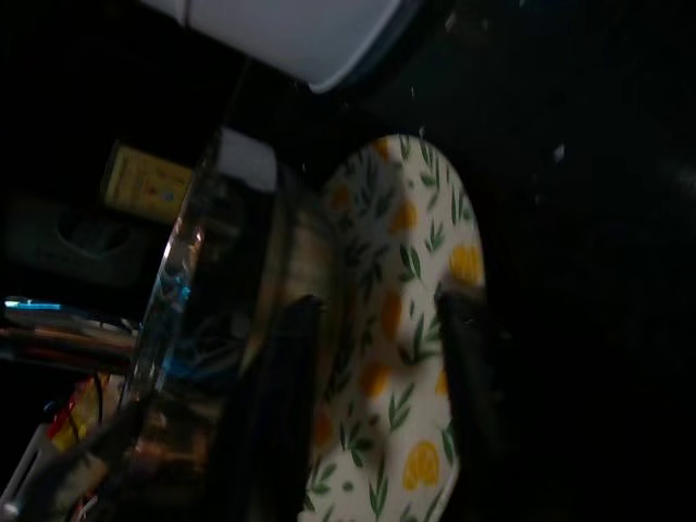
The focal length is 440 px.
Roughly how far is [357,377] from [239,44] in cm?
20.8

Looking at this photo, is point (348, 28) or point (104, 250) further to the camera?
point (104, 250)

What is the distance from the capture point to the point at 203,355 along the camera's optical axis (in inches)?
4.62

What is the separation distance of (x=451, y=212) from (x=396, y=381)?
0.056 metres

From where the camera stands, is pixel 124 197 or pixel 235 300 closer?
pixel 235 300

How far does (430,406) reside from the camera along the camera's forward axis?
123 millimetres

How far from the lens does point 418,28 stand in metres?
0.210

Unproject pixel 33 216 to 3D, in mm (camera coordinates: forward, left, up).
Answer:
(408, 292, 33)

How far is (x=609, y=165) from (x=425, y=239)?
58 millimetres

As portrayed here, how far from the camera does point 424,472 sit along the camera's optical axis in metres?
0.118

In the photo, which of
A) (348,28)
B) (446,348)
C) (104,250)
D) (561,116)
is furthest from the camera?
(104,250)

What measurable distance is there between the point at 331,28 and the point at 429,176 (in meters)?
0.129

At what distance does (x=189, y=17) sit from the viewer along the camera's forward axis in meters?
0.242

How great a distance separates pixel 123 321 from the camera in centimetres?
40.0

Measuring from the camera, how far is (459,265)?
0.130m

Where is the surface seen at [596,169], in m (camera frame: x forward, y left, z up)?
(0.107, -0.060, 0.020)

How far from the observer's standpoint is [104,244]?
42.4cm
